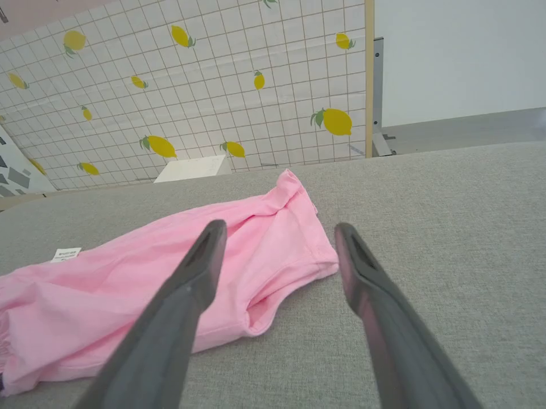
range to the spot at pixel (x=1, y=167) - 1114 mm.
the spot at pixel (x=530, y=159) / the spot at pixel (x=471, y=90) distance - 742 mm.
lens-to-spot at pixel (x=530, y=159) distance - 308 mm.
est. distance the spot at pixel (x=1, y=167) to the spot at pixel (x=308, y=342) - 1494 mm.
